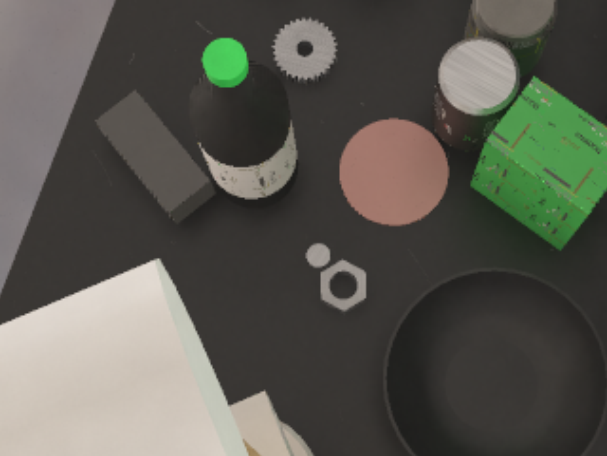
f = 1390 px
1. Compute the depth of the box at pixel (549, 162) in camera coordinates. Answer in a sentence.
Along the camera's viewing axis, the box at pixel (549, 162) is 41.9 inches out.
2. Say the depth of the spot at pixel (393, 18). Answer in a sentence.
In camera coordinates, the spot at pixel (393, 18) has a depth of 49.4 inches.
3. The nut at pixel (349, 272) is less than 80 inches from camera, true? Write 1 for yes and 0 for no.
1
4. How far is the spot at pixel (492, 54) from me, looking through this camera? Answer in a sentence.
From where the picture was taken, the spot at pixel (492, 54) is about 44.0 inches away.
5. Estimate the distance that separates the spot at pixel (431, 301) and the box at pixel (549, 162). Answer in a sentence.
The estimated distance from the box at pixel (549, 162) to the spot at pixel (431, 301) is 6.7 inches.
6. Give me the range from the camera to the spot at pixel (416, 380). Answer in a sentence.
In this image, the depth of the spot at pixel (416, 380) is roughly 46.3 inches.
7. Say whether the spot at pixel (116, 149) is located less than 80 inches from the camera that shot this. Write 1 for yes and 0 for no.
1
